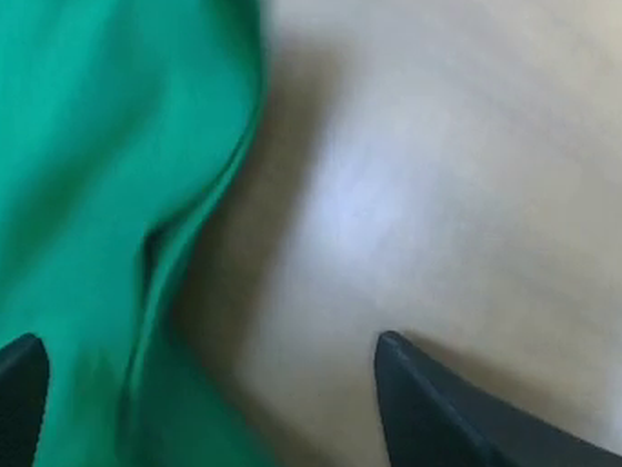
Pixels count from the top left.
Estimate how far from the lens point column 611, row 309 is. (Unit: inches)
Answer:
~5.5 in.
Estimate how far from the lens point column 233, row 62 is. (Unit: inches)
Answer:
~6.1 in.
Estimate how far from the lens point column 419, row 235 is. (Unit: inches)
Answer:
~5.9 in.
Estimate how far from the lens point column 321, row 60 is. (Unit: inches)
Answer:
~6.2 in.
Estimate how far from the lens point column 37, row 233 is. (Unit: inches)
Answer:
~6.5 in.
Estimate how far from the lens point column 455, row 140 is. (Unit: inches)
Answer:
~5.9 in.
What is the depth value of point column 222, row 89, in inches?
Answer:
~6.1 in.
